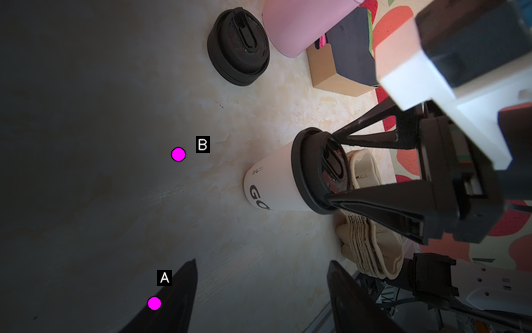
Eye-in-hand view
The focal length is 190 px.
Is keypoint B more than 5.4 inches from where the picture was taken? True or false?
true
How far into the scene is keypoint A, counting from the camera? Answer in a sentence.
The camera is 2.6 inches from keypoint A.
